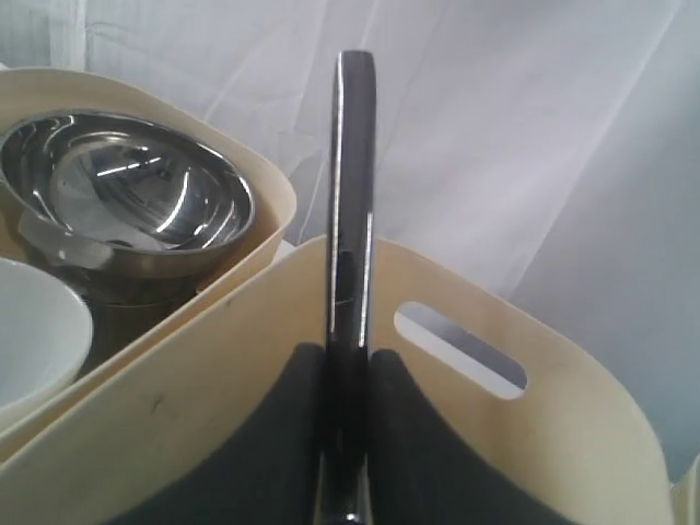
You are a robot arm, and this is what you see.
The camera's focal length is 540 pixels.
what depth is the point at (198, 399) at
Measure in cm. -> about 23.2 cm
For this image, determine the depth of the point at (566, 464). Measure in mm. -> about 255 mm
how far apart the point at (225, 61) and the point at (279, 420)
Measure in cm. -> about 52.3 cm
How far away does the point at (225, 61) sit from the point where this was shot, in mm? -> about 550 mm
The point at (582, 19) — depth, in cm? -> about 38.7 cm
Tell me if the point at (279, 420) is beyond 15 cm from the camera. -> no
